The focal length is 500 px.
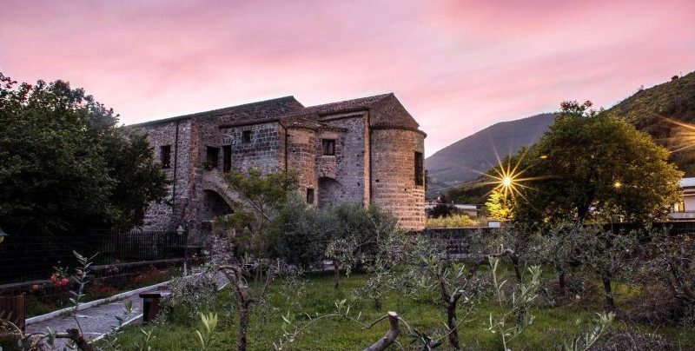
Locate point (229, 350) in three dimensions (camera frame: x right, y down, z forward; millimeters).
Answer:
(-1835, 2728, 7773)

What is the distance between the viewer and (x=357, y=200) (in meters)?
25.8

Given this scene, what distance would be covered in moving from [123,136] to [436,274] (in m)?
20.6

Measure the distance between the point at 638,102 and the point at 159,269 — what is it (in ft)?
200

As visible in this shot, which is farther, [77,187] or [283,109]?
[283,109]

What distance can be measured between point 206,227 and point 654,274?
21.8 metres

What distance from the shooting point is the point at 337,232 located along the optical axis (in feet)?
60.4

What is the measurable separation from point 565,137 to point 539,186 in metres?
2.17

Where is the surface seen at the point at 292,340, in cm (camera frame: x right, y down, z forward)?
(-37, 111, 335)

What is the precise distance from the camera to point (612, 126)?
19125 mm

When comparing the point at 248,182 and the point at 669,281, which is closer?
the point at 669,281

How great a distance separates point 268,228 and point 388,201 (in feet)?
28.6

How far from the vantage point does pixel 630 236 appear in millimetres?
13117

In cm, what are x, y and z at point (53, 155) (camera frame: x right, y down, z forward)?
(-808, -56, 1371)

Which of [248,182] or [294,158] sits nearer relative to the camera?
[248,182]

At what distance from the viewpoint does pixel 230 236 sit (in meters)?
22.4

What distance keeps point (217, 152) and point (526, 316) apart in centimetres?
2656

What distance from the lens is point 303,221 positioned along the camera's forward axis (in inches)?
731

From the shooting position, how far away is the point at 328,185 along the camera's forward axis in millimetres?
27188

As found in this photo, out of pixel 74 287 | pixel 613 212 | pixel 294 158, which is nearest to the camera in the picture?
pixel 74 287

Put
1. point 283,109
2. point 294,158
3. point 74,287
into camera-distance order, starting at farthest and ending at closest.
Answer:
point 283,109 → point 294,158 → point 74,287

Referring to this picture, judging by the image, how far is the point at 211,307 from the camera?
8406 mm

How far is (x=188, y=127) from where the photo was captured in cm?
2703
